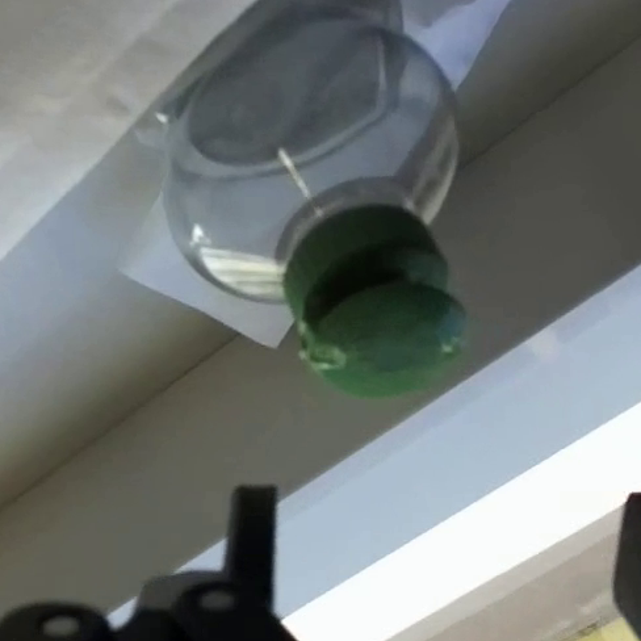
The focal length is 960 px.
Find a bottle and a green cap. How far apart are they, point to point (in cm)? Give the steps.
Bottle: at (314, 132), depth ~ 19.1 cm
Green cap: at (378, 315), depth ~ 17.3 cm
Offset in the image plane ~ 4.0 cm
Depth offset = 19.1 - 17.3 = 1.8 cm
Straight-line distance = sqrt(offset in the image plane**2 + depth offset**2) = sqrt(4.0**2 + 1.8**2) = 4.4 cm
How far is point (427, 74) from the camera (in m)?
0.199
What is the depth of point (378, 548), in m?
0.501
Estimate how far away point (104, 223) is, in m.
0.412
